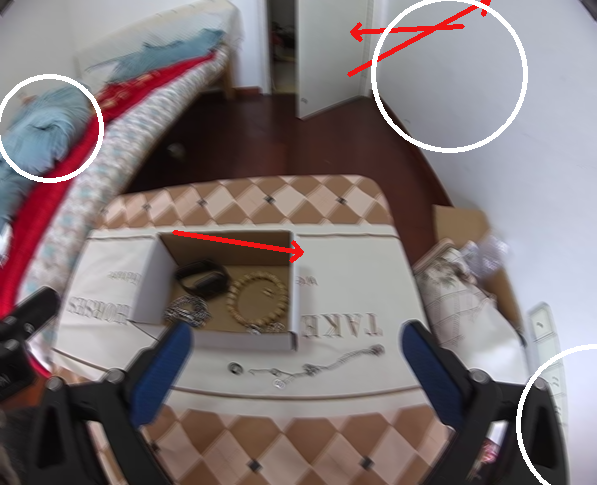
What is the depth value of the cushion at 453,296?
The cushion at 453,296 appears at a camera distance of 22.2 in.
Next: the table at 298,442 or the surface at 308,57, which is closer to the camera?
Comparing the table at 298,442 and the surface at 308,57, the smaller distance from the camera belongs to the table at 298,442.
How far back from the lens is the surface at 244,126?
The surface at 244,126 lies at roughly 59.4 in from the camera.
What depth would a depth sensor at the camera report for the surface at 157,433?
Seen from the camera, the surface at 157,433 lies at a depth of 7.7 in.
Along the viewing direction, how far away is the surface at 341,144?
The distance from the camera to the surface at 341,144 comes out to 53.8 in.
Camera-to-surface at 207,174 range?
The camera sees the surface at 207,174 at a depth of 47.4 in.
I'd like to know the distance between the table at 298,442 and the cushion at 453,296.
The vector from the table at 298,442 to the cushion at 453,296 has a length of 21.6 in.
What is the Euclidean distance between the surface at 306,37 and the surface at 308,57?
Measured point to point, the surface at 306,37 and the surface at 308,57 are 5.6 in apart.
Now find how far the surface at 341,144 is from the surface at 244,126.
The real-world distance between the surface at 244,126 and the surface at 341,144 is approximately 25.4 in.
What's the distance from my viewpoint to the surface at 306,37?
The surface at 306,37 is at a depth of 43.3 in.
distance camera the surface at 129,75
From where the picture was taken, the surface at 129,75 is about 46.5 in away.
